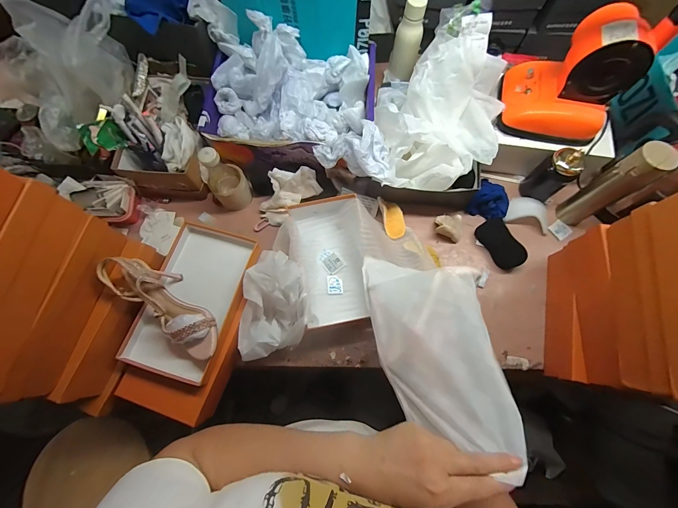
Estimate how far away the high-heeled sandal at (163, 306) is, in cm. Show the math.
Edge pixels: (107, 257), (215, 350)
Physical span ≈ 27.2 cm
Apparent span = √((215 − 107)² + (350 − 257)²) = 143 px
Focal length ≈ 300 px
Depth = focal length × physical span ÷ apparent span = 300 × 27.2 ÷ 143 = 57.1 cm
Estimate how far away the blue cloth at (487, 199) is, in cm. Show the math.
Edge pixels: (470, 199), (506, 214)
Physical span ≈ 10.0 cm
Apparent span = √((506 − 470)² + (214 − 199)²) = 39 px
Depth = focal length × physical span ÷ apparent span = 300 × 10.0 ÷ 39 = 76.9 cm
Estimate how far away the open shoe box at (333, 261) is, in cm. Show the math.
Edge pixels: (325, 199), (348, 321)
Physical span ≈ 28.9 cm
Apparent span = √((348 − 325)² + (321 − 199)²) = 124 px
Depth = focal length × physical span ÷ apparent span = 300 × 28.9 ÷ 124 = 69.9 cm
